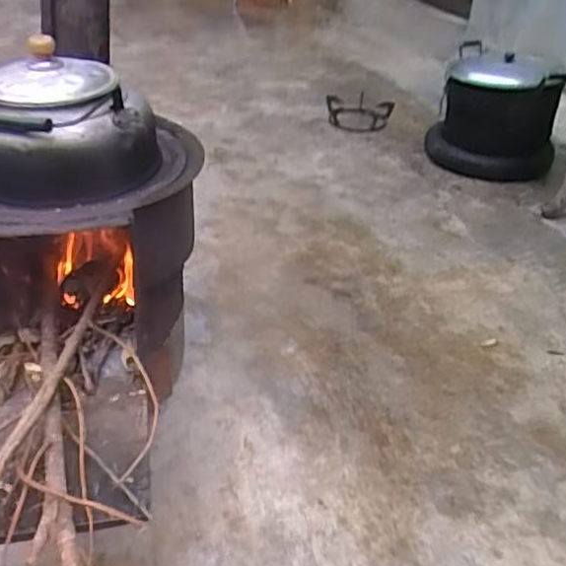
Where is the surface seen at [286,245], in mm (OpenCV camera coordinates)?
(7, -83, 1418)

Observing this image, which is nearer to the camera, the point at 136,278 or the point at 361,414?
the point at 136,278

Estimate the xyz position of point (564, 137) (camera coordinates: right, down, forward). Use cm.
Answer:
(79.0, -40.8, 183.3)

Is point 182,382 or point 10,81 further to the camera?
point 182,382

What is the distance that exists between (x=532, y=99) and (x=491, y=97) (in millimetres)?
102

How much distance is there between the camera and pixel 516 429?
1.004 m

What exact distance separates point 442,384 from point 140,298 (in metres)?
0.529

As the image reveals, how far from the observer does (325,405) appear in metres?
1.040

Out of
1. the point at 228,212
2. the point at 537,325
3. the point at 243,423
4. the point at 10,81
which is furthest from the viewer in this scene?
the point at 228,212

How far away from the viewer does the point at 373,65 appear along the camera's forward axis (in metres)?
2.629

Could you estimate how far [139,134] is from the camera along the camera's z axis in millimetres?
839

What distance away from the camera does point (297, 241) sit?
143.5 centimetres

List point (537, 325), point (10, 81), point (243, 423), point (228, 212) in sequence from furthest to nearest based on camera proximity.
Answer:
point (228, 212)
point (537, 325)
point (243, 423)
point (10, 81)

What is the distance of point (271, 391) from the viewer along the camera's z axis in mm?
1055

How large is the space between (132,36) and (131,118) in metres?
1.830

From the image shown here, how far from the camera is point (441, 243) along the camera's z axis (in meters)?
1.468

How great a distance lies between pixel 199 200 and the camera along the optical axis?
1576 mm

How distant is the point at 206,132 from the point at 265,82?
408 mm

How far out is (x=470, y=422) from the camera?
1015 mm

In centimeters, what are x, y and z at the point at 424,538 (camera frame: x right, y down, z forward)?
(18.8, 33.9, 84.4)

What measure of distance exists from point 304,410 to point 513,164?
1.051m

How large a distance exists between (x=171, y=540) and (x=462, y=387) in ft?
1.771
